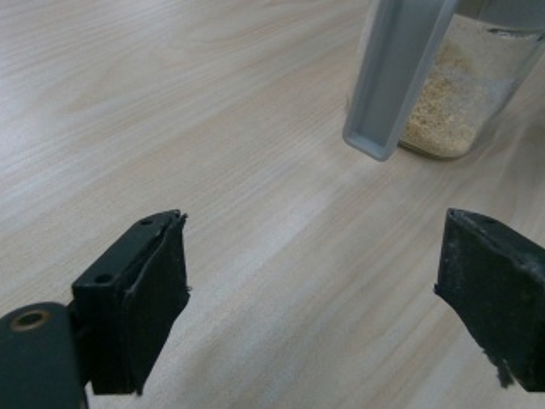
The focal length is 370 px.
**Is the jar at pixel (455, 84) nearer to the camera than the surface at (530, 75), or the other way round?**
jar at pixel (455, 84)

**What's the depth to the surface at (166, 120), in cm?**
19.0

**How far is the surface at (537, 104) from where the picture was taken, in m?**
0.213

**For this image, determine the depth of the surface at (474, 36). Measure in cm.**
13.0

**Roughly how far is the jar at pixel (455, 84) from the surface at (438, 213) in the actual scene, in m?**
0.055

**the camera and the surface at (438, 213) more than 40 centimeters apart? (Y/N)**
N

